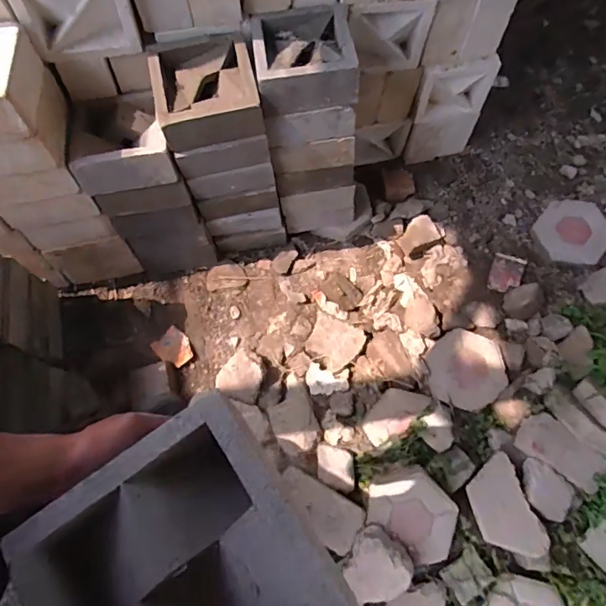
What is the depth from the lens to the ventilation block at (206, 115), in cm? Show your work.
Edges: (154, 106), (257, 87)
True span across the line of sight ≈ 21.5 cm
Apparent span = √((257 − 154)² + (106 − 87)²) = 105 px
Focal length ≈ 500 px
Depth = focal length × true span ÷ apparent span = 500 × 21.5 ÷ 105 = 102.4 cm
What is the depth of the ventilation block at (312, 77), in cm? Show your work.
Edges: (255, 69), (357, 56)
True span across the line of sight ≈ 21.4 cm
Apparent span = √((357 − 255)² + (69 − 56)²) = 103 px
Depth = focal length × true span ÷ apparent span = 500 × 21.4 ÷ 103 = 103.9 cm
